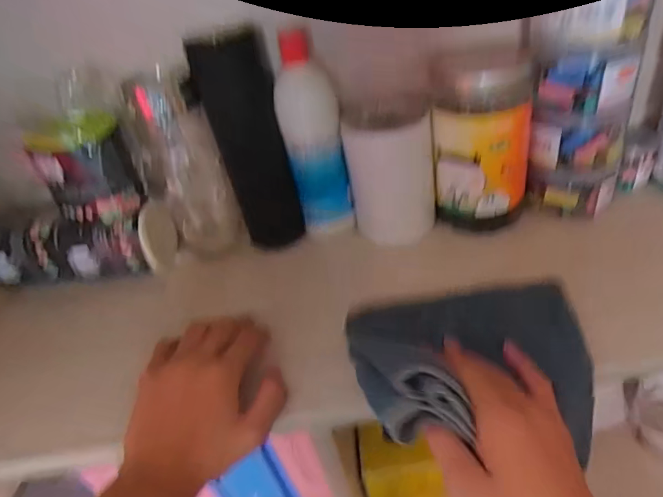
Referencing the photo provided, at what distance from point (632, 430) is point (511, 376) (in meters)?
0.47

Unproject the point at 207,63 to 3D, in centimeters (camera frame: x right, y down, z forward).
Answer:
(-10.9, -16.4, 43.0)

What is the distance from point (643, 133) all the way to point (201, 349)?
0.53 metres

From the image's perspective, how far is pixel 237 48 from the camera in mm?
432

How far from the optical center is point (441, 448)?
275 millimetres

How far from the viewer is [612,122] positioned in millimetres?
427

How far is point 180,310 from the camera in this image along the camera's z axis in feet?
1.94

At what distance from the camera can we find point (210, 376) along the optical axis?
35.5 centimetres

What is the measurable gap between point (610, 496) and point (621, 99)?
55.3 centimetres

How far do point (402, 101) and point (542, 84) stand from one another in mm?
141

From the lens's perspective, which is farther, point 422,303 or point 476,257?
point 476,257

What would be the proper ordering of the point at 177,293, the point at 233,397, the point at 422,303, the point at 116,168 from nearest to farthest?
the point at 233,397 → the point at 422,303 → the point at 116,168 → the point at 177,293

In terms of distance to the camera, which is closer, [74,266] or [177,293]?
[74,266]

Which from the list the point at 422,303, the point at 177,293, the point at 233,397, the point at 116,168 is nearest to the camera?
the point at 233,397

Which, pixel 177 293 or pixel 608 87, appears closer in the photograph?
pixel 608 87

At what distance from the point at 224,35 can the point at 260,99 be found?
0.06 m

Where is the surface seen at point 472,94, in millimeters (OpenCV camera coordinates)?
(129, -140, 421)

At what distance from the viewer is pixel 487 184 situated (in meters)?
0.45

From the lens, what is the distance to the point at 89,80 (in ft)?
1.47

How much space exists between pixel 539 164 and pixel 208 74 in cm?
33.3

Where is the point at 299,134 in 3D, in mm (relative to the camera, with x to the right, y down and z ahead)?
(-30, -110, 463)

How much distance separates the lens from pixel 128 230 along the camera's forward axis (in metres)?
0.49

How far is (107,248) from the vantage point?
501 millimetres
